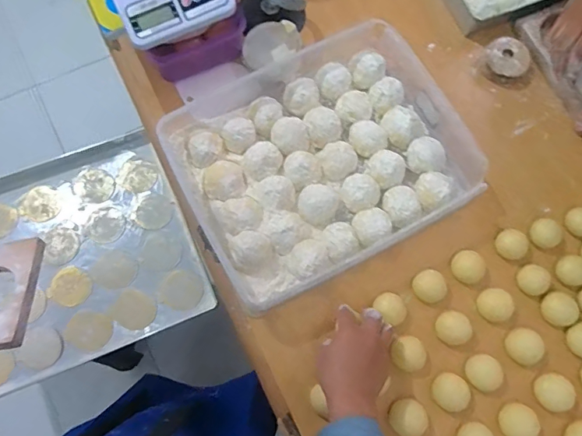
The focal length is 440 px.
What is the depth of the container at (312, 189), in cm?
59.7
